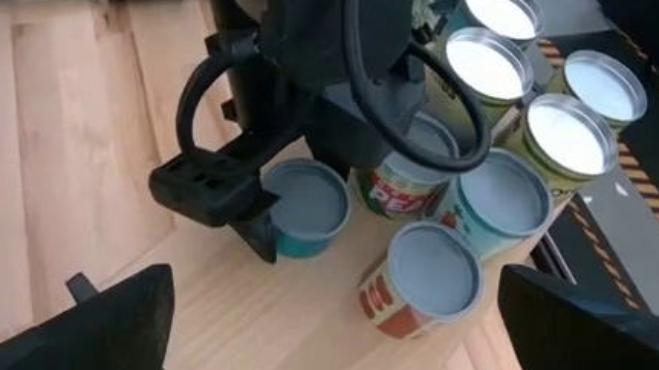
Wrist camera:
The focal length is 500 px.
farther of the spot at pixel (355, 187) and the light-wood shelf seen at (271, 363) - the spot at pixel (355, 187)
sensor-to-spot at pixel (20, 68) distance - 0.540 metres
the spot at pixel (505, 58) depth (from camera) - 0.376 metres
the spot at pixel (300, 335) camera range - 0.326 metres
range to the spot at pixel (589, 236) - 1.746 metres
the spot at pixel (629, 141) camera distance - 2.040 metres
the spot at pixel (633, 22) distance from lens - 2.327 metres
